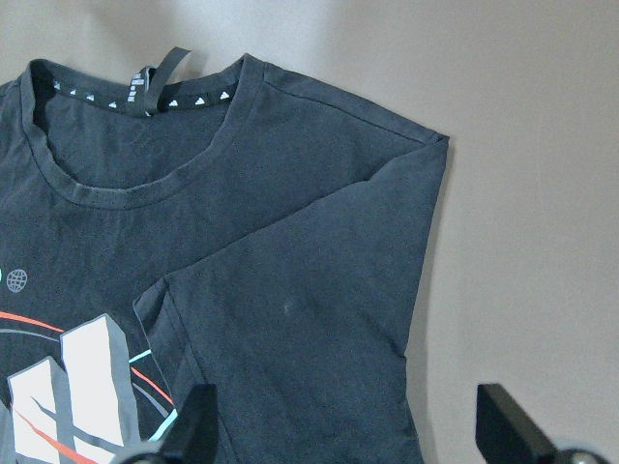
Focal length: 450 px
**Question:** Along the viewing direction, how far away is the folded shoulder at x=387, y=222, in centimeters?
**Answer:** approx. 28 centimeters

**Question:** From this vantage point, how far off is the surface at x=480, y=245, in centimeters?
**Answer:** approx. 27 centimeters

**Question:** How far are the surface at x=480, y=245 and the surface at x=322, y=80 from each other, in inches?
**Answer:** approx. 6 inches

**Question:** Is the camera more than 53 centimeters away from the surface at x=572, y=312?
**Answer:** nope

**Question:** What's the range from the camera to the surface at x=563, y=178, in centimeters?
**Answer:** approx. 27 centimeters

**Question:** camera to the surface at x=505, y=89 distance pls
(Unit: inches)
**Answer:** approx. 11 inches

